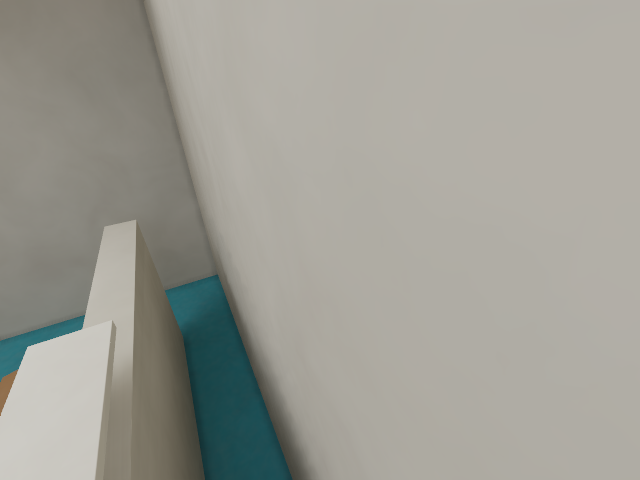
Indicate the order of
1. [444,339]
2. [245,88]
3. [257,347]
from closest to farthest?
1. [444,339]
2. [245,88]
3. [257,347]

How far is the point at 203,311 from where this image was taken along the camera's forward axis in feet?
7.65

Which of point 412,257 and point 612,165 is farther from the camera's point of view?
point 412,257

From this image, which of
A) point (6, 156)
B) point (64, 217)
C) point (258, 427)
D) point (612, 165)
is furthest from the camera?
point (64, 217)

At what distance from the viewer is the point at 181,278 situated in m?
2.59

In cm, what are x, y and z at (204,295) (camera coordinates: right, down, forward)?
(-92.1, 44.2, 248.8)

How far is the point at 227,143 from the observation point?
587 millimetres

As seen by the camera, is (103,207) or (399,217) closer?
(399,217)

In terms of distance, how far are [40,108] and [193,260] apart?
1.33 m

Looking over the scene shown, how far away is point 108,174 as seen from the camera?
202.9cm

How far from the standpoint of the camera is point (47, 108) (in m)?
1.76

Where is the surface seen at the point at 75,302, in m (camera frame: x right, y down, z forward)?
(-1.796, 0.459, 2.293)

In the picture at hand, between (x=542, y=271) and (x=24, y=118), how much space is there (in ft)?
8.08

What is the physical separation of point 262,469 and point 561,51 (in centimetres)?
176.4

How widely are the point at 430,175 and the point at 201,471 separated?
1716mm

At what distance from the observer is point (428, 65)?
0.420 ft

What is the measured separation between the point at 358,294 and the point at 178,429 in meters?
1.28

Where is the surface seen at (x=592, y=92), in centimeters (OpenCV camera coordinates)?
(7.2, -3.9, 8.3)

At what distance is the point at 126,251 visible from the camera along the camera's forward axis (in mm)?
1388

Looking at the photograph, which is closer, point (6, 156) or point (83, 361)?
point (83, 361)

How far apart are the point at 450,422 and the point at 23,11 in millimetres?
2424

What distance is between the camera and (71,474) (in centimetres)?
50.9

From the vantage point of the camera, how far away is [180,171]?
2216 mm
